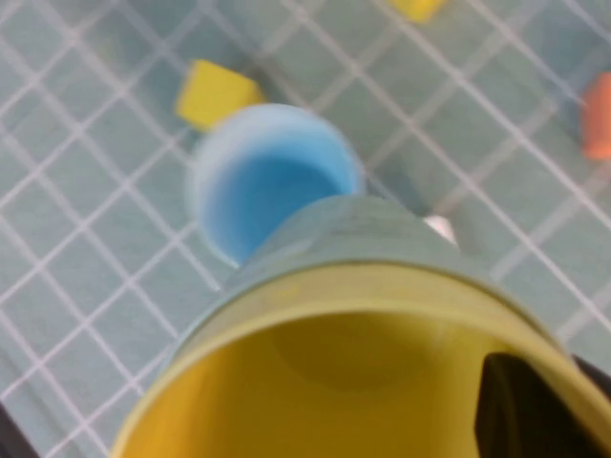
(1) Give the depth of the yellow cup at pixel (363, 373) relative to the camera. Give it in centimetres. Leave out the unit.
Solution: 17.1
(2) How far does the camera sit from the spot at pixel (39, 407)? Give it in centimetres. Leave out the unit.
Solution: 35.8
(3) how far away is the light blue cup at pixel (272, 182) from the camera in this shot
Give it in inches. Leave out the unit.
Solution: 12.7
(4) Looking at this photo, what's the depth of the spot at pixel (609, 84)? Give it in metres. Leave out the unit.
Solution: 0.314
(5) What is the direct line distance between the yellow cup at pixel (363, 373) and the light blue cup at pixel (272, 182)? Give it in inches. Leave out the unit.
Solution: 6.7
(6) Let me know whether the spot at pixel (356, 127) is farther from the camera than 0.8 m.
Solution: No.
